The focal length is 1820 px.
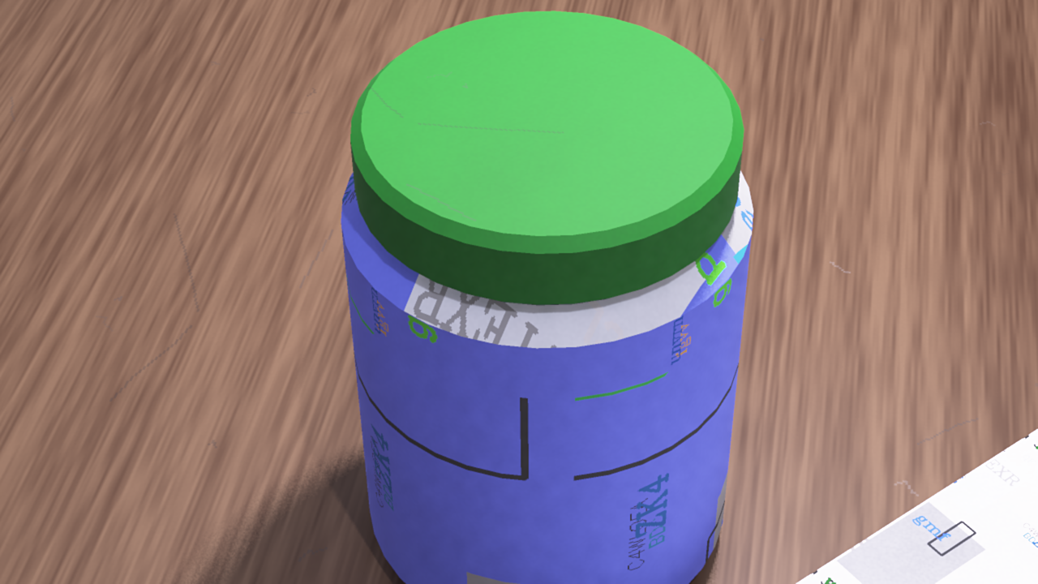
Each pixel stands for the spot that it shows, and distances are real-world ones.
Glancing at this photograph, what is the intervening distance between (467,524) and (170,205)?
6.33 inches

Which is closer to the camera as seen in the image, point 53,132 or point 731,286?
point 731,286

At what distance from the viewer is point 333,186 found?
1.519ft

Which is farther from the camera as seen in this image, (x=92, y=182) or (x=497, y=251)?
(x=92, y=182)

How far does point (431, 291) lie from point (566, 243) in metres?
0.028

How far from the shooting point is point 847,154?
47.0cm

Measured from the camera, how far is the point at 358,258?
31.4 centimetres

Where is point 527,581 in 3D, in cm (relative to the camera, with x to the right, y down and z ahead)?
(0.2, 5.4, 34.0)

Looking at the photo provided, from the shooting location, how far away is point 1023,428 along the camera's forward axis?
15.68 inches

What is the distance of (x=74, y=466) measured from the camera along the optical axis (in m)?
0.393

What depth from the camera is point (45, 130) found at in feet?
1.580

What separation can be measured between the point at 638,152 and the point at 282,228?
0.167 m

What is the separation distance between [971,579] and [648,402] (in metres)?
0.086

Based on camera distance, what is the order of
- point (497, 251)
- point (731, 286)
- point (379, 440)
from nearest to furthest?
point (497, 251)
point (731, 286)
point (379, 440)

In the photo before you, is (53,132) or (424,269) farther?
(53,132)

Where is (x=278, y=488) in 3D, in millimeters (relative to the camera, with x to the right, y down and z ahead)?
(-51, 42, 388)

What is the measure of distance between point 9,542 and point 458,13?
0.700 feet

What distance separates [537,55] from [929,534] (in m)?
0.126

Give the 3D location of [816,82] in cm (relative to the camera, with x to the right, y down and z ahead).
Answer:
(8.1, -5.7, 49.4)

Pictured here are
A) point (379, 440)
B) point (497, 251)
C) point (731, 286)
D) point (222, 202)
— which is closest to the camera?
point (497, 251)

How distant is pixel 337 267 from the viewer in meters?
0.440

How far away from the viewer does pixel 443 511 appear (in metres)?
0.334

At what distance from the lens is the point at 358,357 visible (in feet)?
1.100
